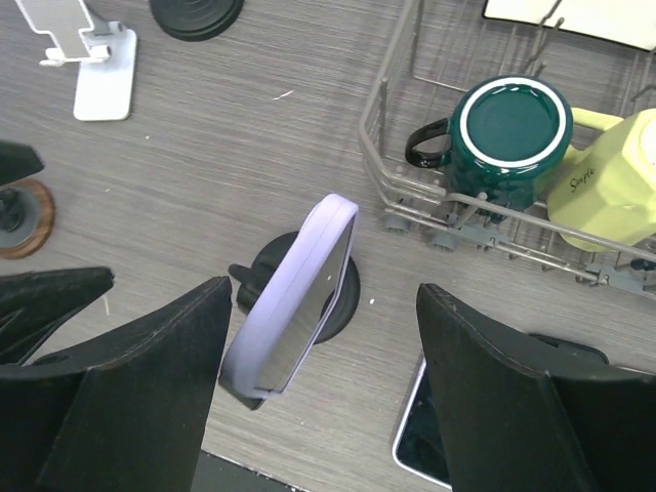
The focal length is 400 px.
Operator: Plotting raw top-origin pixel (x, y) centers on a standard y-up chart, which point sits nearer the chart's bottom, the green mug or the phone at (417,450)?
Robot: The green mug.
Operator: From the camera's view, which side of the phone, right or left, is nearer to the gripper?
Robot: Left.
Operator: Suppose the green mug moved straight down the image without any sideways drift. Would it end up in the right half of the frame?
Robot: Yes.
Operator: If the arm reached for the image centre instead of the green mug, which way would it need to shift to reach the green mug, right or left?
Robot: Right.
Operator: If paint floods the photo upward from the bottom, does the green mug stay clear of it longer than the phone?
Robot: Yes.
